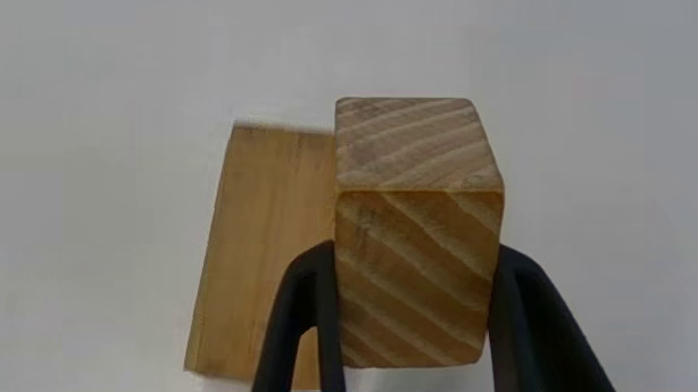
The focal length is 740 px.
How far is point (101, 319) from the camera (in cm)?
20.0
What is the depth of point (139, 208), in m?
0.206
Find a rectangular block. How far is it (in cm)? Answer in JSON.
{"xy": [416, 183], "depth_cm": 11.2}
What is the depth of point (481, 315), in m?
0.123
